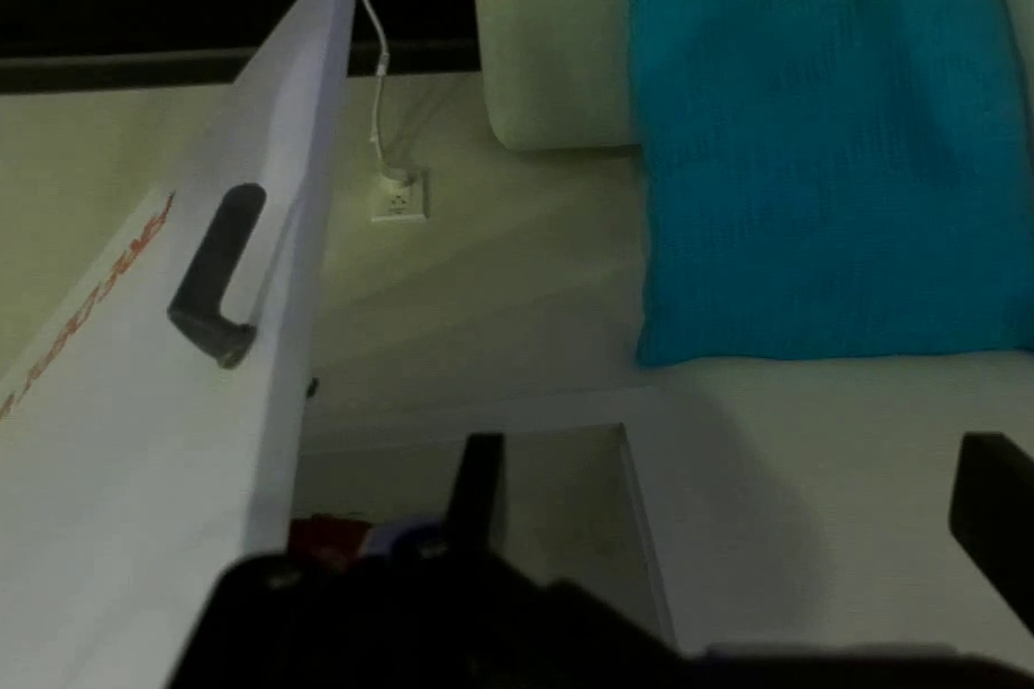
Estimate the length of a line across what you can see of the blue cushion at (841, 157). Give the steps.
Physical size ≈ 44.9 cm
Edge pixels: (643, 163), (1032, 152)
Apparent size = √((1032 − 643)² + (163 − 152)²) = 389 px
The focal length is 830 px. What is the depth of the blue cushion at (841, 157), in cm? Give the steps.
Depth = focal length × physical size / apparent size = 830 × 44.9 / 389 = 95.8 cm
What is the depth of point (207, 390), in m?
0.269
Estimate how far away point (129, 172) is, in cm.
105.8
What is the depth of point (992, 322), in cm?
90.8
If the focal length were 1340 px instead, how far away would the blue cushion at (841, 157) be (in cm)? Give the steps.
Depth = focal length × physical size / apparent size = 1340 × 44.9 / 389 = 154.7 cm
